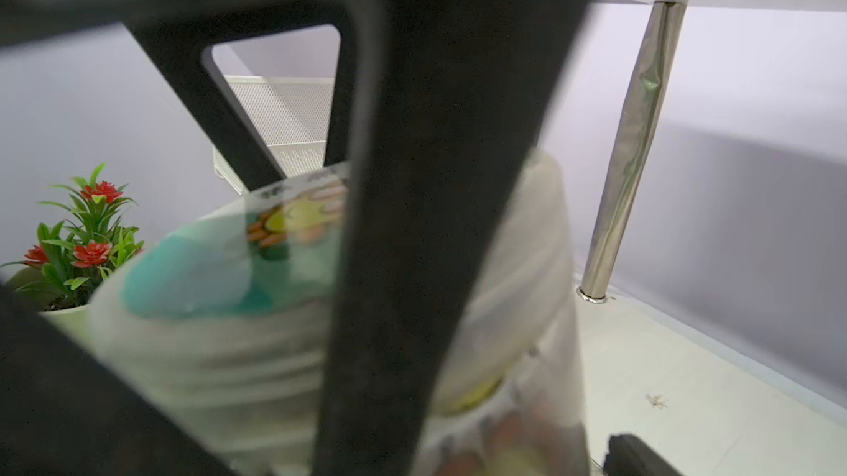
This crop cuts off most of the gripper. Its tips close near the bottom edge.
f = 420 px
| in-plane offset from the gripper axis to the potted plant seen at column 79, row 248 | left: 26.1 centimeters / down: 8.0 centimeters |
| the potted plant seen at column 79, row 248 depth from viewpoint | 33.1 centimeters |
